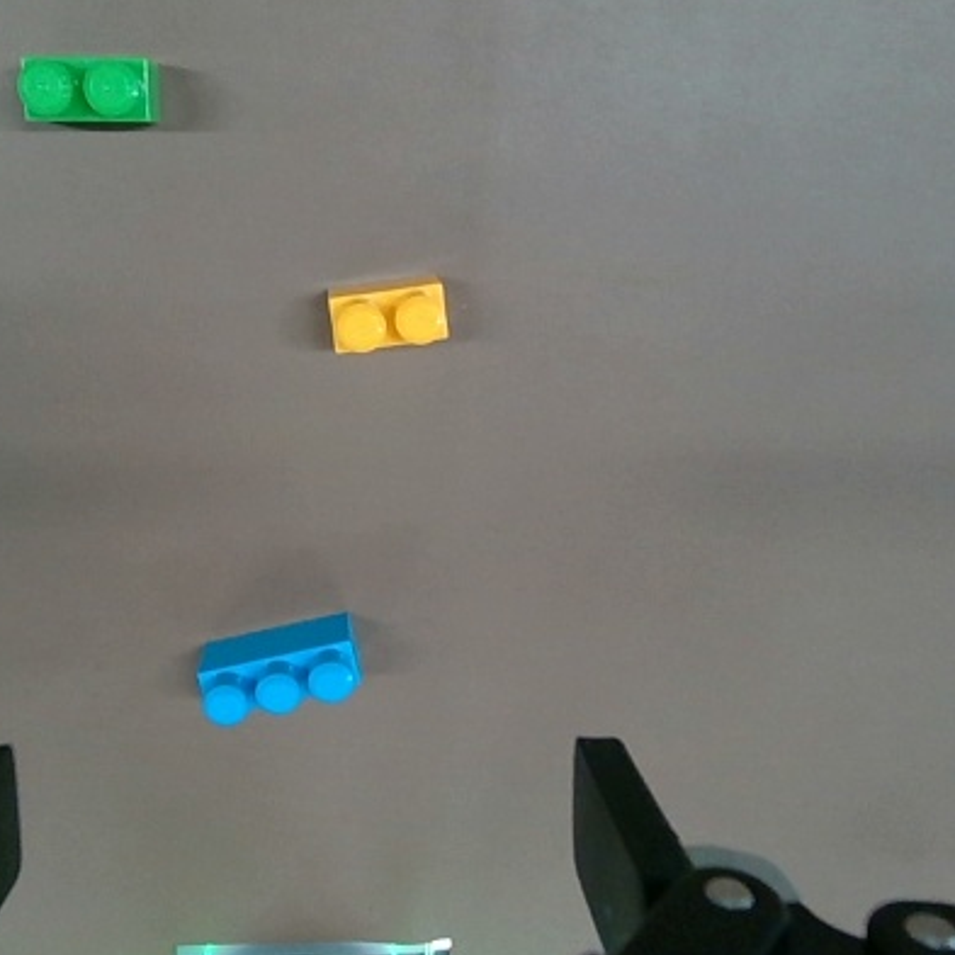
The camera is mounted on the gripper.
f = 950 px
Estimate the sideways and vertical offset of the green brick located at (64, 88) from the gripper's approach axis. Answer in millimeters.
Move 135 millimeters to the left and 190 millimeters up.
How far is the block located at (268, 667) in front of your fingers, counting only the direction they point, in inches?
Estimated 15.3 inches.
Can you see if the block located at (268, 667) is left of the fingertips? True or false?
True
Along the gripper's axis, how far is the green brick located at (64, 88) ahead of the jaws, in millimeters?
314 millimeters or so.
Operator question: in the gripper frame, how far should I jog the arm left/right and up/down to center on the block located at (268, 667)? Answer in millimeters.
In the gripper's frame, pointing the fingers straight at the block located at (268, 667) calls for a shift of 45 millimeters to the left and 130 millimeters down.
